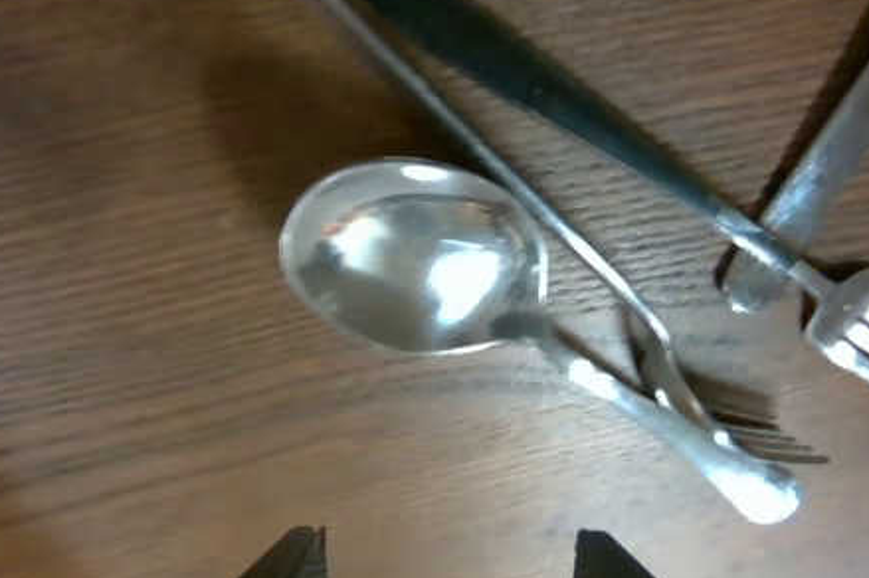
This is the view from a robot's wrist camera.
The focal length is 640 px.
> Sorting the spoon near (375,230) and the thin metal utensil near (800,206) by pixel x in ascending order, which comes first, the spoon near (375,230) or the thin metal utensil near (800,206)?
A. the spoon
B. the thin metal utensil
A
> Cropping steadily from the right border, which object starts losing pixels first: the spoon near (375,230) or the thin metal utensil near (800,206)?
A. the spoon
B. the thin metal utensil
B
